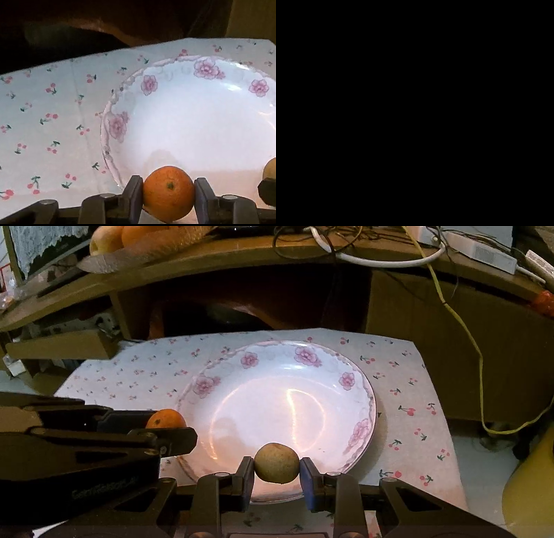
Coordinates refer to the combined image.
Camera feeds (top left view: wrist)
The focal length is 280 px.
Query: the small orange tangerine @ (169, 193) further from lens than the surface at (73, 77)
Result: no
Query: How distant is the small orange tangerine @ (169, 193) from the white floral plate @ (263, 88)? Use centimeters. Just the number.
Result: 17.3
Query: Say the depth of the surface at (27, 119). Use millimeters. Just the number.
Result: 262
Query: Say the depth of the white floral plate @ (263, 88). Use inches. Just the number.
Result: 9.9
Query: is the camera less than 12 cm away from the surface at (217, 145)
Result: no
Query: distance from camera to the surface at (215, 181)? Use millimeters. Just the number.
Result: 206
